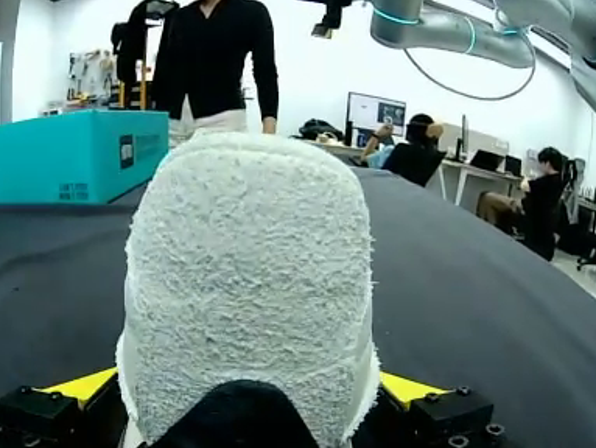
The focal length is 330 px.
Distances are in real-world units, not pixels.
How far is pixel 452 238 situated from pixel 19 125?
2.130 feet

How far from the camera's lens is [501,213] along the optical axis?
2722mm

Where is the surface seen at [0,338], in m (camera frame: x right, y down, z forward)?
(-0.179, 0.068, 0.130)

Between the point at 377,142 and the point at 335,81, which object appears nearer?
the point at 377,142

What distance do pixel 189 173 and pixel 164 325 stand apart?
0.03 m

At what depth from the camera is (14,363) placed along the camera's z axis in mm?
117

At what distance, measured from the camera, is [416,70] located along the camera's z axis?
10.033ft

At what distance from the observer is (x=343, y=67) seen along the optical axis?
298.5cm

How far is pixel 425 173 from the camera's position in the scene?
222.0 cm

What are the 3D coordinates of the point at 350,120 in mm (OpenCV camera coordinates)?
(519, -977, 2993)

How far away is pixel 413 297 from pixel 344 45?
3268 mm

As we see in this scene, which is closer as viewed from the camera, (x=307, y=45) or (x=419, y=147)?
(x=419, y=147)

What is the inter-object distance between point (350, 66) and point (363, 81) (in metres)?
0.20

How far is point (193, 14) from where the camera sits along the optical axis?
1015mm

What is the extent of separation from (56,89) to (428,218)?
3.80m

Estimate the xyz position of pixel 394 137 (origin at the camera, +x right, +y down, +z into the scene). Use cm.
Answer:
(90.2, -79.5, 287.7)

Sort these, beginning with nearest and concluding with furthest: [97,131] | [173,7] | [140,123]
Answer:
[97,131] < [140,123] < [173,7]

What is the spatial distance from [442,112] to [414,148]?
159.0cm

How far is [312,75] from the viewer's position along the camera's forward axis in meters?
2.97

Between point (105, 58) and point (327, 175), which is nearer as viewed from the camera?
point (327, 175)

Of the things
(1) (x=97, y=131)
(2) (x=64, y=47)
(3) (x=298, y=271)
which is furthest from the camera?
(2) (x=64, y=47)

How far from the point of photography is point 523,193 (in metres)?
2.97

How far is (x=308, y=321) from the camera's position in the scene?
5.4cm
